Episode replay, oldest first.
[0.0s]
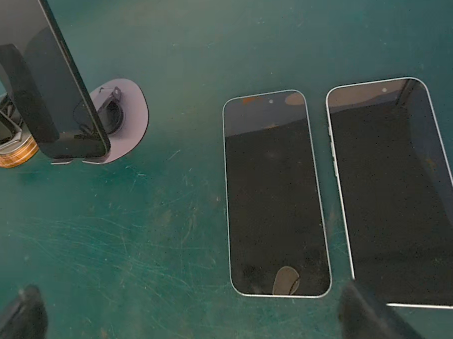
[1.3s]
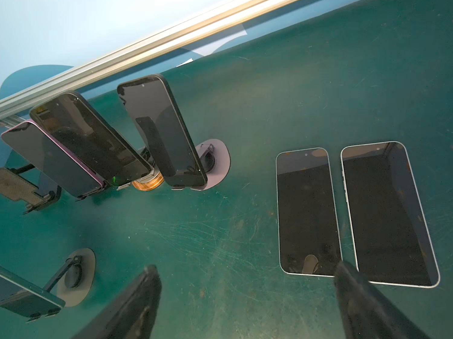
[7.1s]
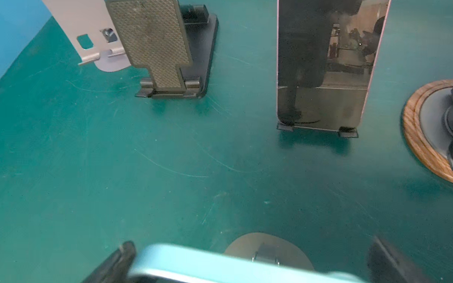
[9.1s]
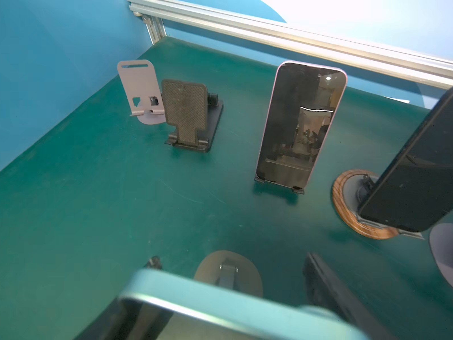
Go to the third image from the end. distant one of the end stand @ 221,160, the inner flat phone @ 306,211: The end stand.
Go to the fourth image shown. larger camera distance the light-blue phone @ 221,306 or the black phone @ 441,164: The black phone.
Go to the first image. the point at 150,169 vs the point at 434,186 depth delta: 2.0 inches.
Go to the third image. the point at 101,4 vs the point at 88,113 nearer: The point at 101,4.
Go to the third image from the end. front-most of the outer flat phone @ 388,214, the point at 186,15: The outer flat phone @ 388,214.
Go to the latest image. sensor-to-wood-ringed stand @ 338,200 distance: 10.6 inches.
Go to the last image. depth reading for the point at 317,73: 7.4 inches.
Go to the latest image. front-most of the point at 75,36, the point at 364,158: The point at 364,158.
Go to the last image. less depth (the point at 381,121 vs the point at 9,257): The point at 9,257.
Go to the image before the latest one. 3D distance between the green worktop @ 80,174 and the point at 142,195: 3.0 inches.
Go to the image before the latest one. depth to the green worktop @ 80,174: 11.2 inches.
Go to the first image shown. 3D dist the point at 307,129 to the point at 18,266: 11.3 inches.
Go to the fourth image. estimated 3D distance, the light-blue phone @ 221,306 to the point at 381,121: 16.5 inches.
